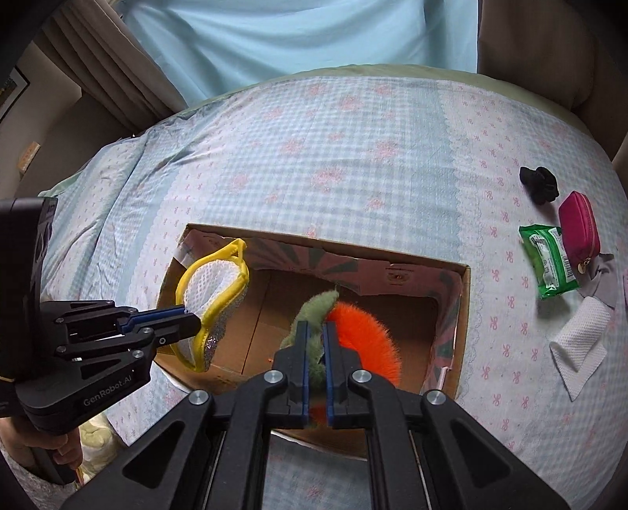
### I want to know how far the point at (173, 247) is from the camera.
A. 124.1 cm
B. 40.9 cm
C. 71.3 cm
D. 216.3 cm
B

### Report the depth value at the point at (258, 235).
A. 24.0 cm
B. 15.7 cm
A

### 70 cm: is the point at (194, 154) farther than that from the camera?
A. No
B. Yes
A

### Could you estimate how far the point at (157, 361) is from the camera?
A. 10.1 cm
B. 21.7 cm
B

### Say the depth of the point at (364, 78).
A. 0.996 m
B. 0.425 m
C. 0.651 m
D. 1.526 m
B

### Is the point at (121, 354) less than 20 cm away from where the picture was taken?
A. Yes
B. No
A

